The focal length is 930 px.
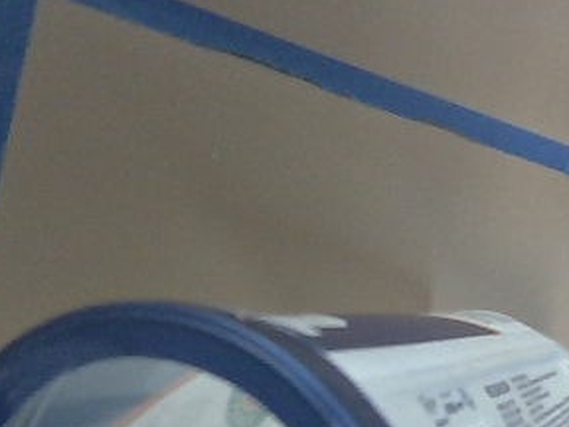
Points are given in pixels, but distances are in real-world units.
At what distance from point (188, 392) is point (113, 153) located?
0.290 ft

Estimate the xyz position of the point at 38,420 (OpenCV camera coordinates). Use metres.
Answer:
(-0.043, 0.036, 0.165)

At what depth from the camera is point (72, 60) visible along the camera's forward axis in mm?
256

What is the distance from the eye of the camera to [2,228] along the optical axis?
0.256m

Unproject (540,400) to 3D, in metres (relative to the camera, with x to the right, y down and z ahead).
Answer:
(0.057, 0.041, 0.198)

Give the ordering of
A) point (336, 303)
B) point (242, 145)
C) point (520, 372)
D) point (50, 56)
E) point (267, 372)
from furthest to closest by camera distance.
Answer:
point (336, 303) → point (242, 145) → point (50, 56) → point (520, 372) → point (267, 372)

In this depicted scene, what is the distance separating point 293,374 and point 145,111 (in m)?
0.148

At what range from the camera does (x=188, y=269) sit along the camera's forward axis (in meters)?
0.279

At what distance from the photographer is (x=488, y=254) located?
32.5cm

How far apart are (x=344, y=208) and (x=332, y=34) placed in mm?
54

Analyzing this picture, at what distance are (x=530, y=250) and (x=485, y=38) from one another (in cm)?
7.9

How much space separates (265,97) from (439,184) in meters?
0.069

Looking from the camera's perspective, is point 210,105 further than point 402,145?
No

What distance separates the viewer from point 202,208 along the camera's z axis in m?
0.278

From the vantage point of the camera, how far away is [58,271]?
0.263 m

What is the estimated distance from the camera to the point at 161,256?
0.275m

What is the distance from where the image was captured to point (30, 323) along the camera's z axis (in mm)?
262

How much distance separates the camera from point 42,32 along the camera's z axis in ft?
0.828

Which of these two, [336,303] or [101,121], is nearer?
[101,121]

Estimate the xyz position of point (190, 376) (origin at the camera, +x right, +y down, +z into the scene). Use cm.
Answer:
(-2.0, 3.5, 19.9)

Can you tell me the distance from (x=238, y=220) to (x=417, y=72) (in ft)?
0.249

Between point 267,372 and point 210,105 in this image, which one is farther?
point 210,105

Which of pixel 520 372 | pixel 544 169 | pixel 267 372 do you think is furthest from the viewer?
pixel 544 169
